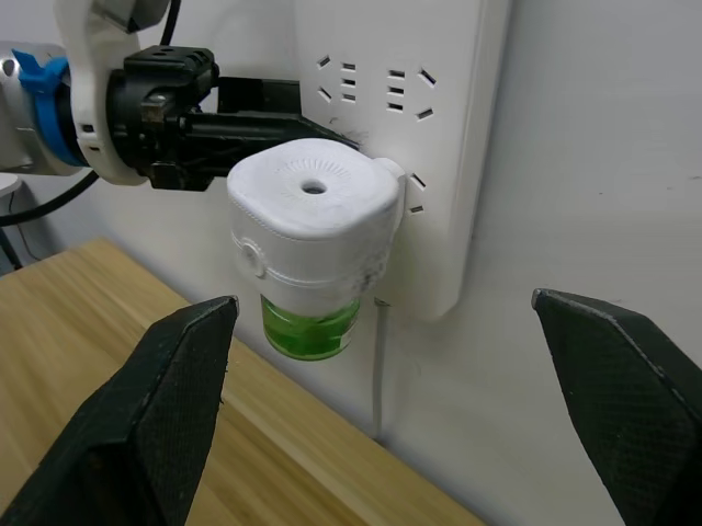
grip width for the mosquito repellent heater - 52 millimetres
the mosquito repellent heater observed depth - 119 millimetres
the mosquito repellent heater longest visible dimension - 84 millimetres
